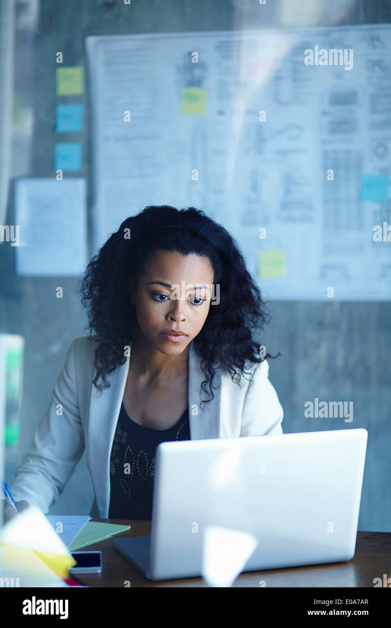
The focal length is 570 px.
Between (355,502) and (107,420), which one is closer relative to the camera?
(355,502)

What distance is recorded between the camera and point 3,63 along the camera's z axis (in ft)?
7.61

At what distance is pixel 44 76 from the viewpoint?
2312 mm

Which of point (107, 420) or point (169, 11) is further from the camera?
point (169, 11)

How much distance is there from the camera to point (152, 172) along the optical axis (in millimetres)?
2301

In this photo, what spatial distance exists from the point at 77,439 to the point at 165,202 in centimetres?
108

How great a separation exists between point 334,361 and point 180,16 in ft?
4.90

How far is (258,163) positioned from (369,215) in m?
0.48

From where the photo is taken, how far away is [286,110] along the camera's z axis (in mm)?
2230

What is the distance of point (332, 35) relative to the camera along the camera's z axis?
218 cm

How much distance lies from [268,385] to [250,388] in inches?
3.0

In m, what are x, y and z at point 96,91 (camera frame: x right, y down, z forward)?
(-0.40, -0.89, 2.29)

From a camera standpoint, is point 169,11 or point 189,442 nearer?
point 189,442

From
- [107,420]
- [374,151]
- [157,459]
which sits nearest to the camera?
[157,459]

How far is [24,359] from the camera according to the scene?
7.85 feet

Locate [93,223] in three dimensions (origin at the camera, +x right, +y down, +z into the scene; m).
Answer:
(-0.42, -0.37, 2.33)

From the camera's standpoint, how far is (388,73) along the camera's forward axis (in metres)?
2.19

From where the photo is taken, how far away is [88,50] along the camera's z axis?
229 cm

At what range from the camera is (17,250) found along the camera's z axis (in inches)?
92.9

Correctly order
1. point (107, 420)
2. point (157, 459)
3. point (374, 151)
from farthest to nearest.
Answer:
point (374, 151)
point (107, 420)
point (157, 459)

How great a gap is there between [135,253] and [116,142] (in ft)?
2.85

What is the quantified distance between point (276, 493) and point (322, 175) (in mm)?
1608

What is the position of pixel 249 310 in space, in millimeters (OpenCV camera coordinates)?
(162, -12, 1718)
